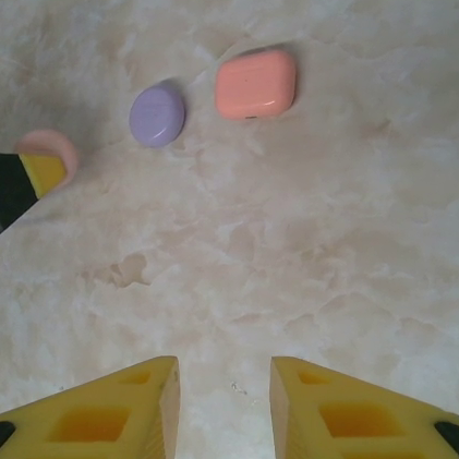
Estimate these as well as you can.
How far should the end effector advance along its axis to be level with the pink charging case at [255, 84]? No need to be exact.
0.23 meters along the approach axis.

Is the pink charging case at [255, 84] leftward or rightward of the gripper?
Should be right.

